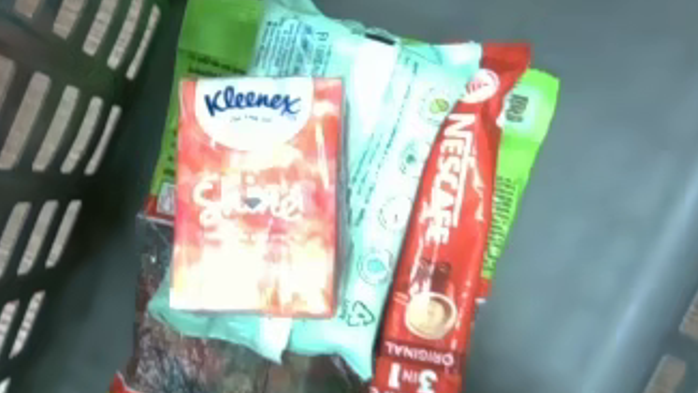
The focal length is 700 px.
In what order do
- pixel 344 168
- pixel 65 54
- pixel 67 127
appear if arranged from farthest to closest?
pixel 344 168 > pixel 67 127 > pixel 65 54

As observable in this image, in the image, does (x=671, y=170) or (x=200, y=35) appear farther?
(x=671, y=170)

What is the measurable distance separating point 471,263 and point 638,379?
0.318 feet

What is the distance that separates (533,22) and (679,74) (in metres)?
0.062

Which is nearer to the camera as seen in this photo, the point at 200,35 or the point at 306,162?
the point at 306,162

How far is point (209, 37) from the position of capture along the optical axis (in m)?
0.259

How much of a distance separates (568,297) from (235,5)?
0.175 m

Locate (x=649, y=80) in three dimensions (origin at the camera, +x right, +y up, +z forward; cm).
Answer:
(11.7, 4.5, 29.4)

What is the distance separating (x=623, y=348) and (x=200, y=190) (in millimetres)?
190

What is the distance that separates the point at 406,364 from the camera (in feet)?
0.809

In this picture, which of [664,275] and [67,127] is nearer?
[67,127]

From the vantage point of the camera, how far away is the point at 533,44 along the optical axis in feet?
0.942

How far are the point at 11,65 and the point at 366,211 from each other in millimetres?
126

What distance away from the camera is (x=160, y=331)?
0.247 meters

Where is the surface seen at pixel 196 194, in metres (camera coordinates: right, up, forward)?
(-0.047, 0.001, 0.212)

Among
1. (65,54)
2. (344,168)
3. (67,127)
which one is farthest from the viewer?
(344,168)

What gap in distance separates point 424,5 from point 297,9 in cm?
5.2

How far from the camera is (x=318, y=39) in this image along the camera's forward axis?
9.71 inches

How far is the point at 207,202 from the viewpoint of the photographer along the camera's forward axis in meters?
0.212

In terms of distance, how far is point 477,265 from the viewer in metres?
0.253

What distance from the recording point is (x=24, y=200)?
19.2cm

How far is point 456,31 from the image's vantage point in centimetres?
28.3

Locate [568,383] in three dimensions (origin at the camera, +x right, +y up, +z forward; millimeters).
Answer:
(91, -78, 295)
